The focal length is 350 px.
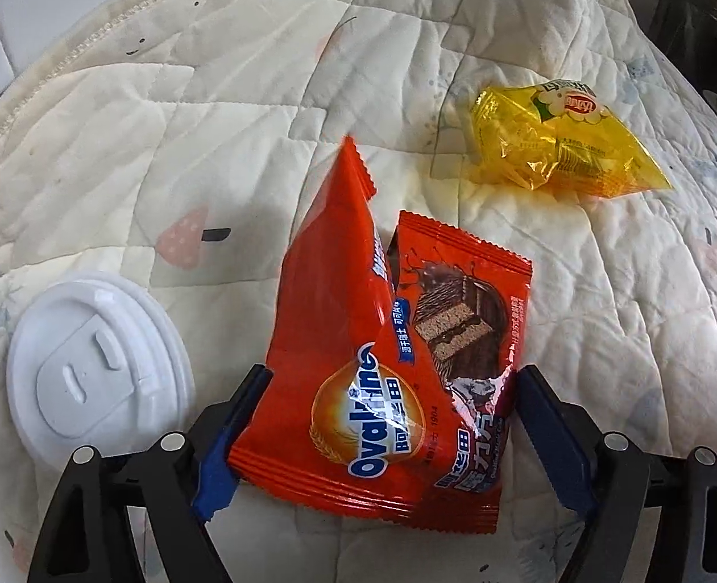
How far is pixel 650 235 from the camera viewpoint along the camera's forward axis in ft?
0.465

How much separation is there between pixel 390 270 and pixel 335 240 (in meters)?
0.020

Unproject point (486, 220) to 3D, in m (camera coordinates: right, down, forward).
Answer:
(0.058, -0.032, 0.151)

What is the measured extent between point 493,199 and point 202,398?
0.154 meters

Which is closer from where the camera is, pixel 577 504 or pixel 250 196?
pixel 577 504

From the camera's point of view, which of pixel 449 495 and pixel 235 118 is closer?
pixel 449 495

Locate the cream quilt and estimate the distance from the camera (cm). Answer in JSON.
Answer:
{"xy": [222, 108], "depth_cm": 13.1}

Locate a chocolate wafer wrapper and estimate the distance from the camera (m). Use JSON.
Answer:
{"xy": [461, 307], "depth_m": 0.109}

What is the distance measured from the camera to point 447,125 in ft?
0.541

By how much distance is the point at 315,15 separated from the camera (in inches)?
5.18

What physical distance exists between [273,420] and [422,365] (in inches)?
1.70

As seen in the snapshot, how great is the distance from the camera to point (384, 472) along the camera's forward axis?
0.082m

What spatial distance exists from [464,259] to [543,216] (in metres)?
0.068

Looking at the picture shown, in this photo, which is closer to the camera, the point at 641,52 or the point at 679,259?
the point at 679,259

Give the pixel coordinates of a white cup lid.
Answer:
[91, 364]

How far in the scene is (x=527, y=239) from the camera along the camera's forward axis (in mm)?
145

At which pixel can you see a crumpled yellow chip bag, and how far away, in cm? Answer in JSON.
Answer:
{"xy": [558, 148], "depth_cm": 14.0}

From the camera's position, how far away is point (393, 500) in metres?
0.081

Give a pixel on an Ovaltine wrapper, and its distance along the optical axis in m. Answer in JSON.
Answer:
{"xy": [359, 404], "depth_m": 0.084}

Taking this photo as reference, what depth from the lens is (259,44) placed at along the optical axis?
12.4 cm

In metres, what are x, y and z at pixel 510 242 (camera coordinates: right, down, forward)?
(0.067, -0.022, 0.144)

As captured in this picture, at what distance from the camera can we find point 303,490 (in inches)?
3.06
